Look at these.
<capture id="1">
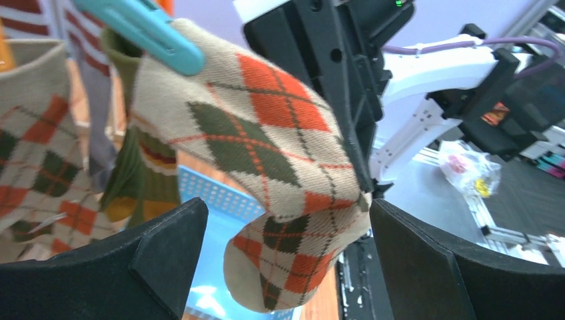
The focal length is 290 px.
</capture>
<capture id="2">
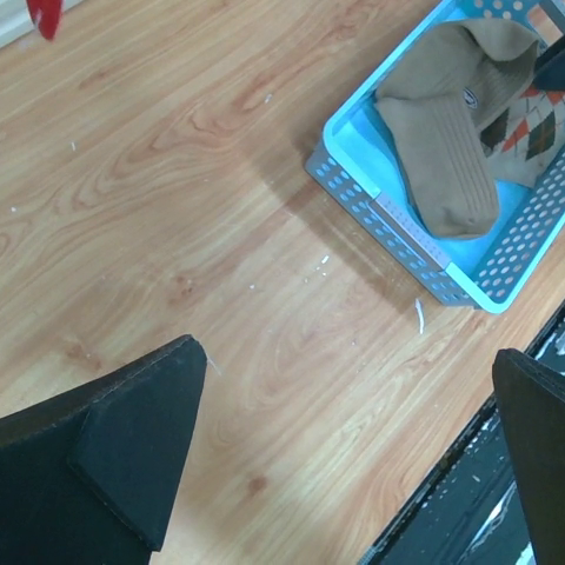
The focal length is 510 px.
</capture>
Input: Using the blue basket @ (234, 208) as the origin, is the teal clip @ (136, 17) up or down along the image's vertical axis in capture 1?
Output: up
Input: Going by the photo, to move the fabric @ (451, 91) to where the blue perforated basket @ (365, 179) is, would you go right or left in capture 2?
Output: left
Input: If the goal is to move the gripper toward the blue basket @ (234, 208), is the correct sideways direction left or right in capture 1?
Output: left
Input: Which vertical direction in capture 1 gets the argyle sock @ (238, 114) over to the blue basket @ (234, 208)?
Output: down
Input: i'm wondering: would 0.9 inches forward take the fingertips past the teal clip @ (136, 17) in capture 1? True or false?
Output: false
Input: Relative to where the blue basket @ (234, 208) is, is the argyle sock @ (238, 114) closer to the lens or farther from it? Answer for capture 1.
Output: closer
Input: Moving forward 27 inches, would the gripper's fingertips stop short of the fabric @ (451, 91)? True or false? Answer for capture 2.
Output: false
